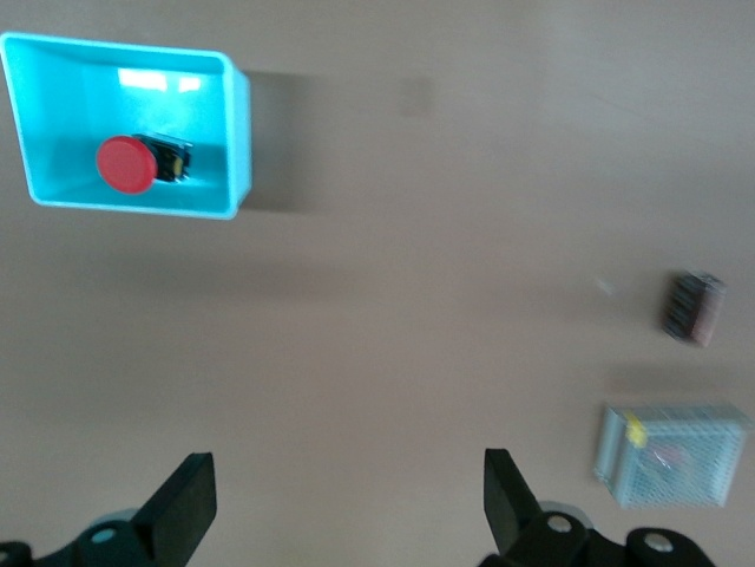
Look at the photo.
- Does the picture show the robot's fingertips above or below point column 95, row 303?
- below
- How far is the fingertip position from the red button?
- 25.8 cm
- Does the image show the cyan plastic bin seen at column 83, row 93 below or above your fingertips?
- above
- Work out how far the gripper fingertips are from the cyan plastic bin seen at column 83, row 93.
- 36.7 cm
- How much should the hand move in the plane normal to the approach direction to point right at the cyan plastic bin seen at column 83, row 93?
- 22.5 cm left; 19.8 cm up
